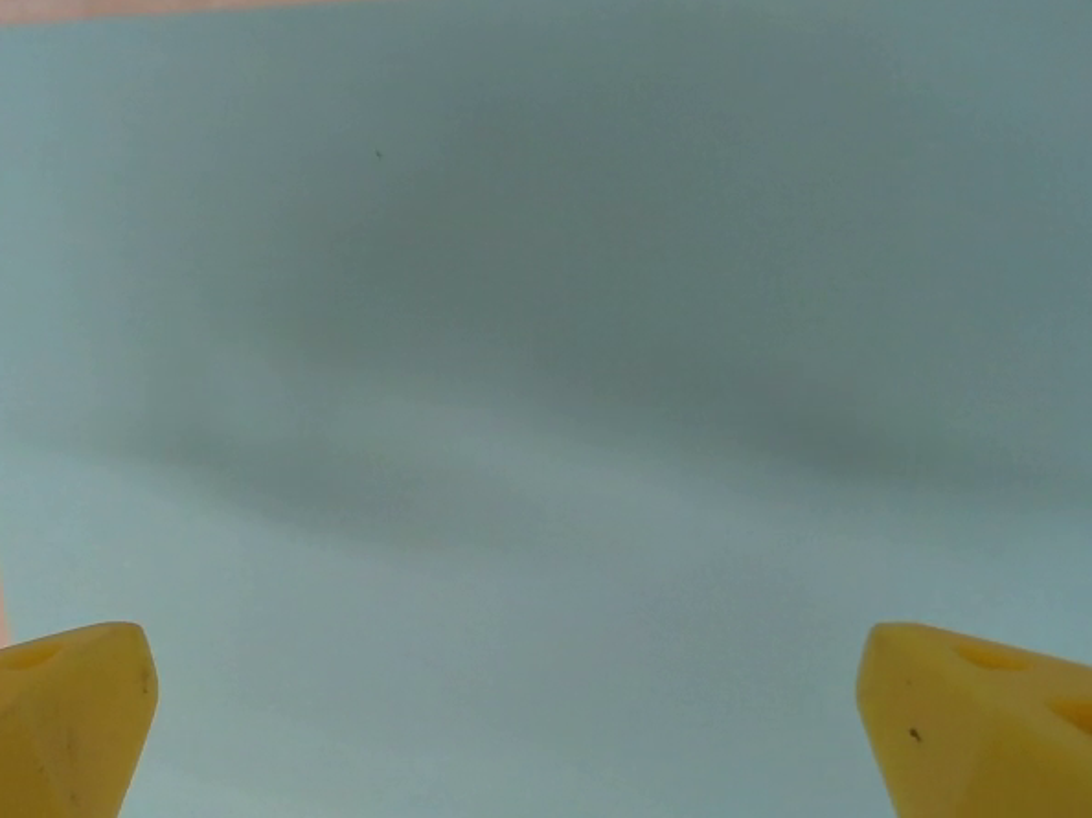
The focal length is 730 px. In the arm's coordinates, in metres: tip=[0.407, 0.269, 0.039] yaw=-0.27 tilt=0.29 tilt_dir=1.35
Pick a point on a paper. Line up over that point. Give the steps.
Paper: pixel (524, 394)
Spot straight below the gripper: (509, 561)
Error right in the image: about 0.002 m
Error up in the image: about 0.030 m
Image right, in the arm's axes = (cos(yaw), sin(yaw)) = (cos(-0.27), sin(-0.27)) = (0.964, -0.267)
Image up, in the arm's axes = (-sin(yaw), cos(yaw)) = (0.267, 0.964)
Move = error right * image right + error up * image up = 0.002 * (0.964, -0.267) + 0.030 * (0.267, 0.964) = (0.010, 0.028) m
New position = tip + move = (0.407, 0.269) + (0.010, 0.028) = (0.417, 0.297) m
Distance to move = sqrt(0.010^2 + 0.028^2) = 0.030 m
Lined up already (within 0.02 m)? 0.030 >= 0.02, so no
